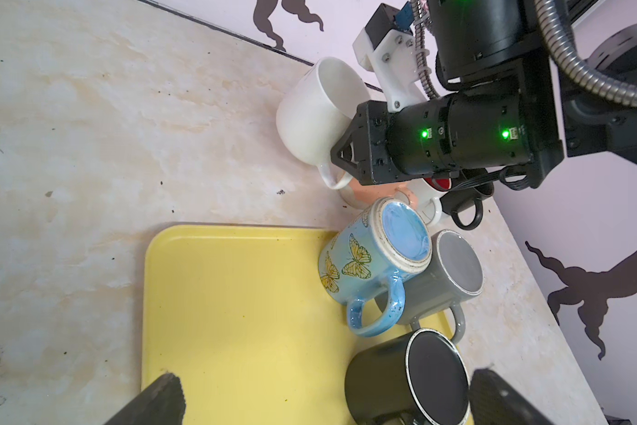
If someone wants to set a spoon beside the black mug at x=407, y=380 on the same side as the gripper, which side, left or right, in the camera's view should they use?
Options: right | left
-> left
Could a small rightward step, from the camera's view, help line the gripper up with the black mug at x=407, y=380?
Options: yes | no
-> yes
